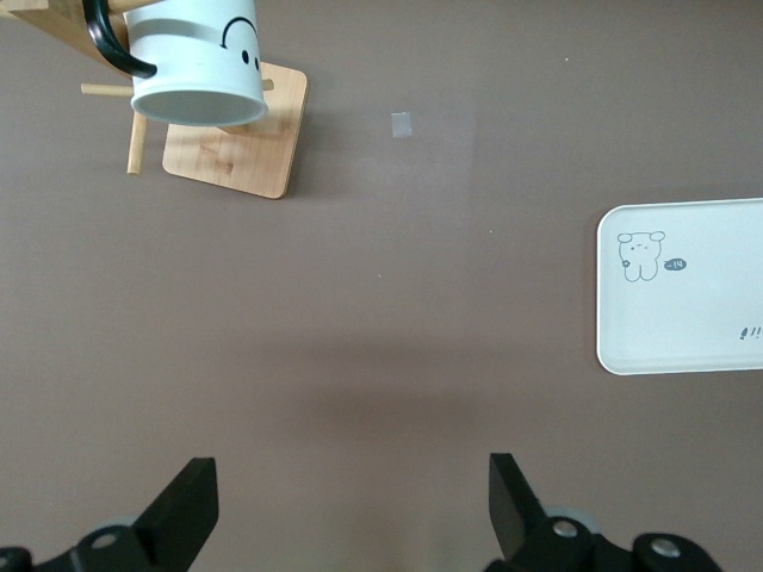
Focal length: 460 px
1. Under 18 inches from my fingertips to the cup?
Yes.
